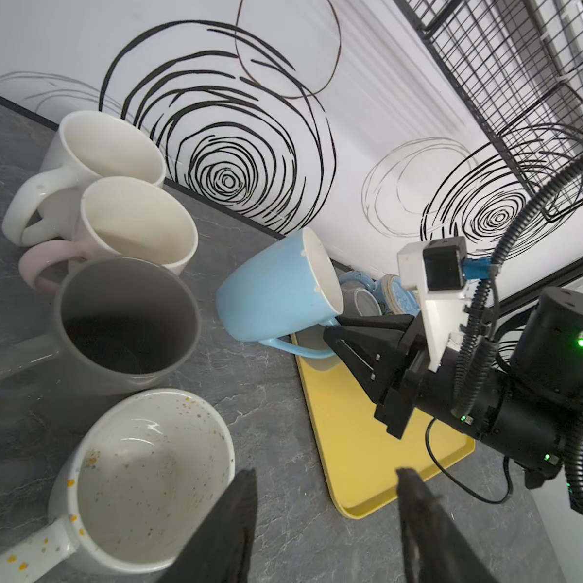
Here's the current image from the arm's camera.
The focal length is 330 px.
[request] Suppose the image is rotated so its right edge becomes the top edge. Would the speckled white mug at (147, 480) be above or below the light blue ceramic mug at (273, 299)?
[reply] below
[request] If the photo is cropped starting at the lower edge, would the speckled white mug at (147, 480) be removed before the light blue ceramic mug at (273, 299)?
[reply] yes
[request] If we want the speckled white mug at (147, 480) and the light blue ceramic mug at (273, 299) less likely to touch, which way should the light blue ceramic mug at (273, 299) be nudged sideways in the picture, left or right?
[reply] right
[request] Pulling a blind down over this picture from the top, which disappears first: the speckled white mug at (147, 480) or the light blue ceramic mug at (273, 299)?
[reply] the light blue ceramic mug
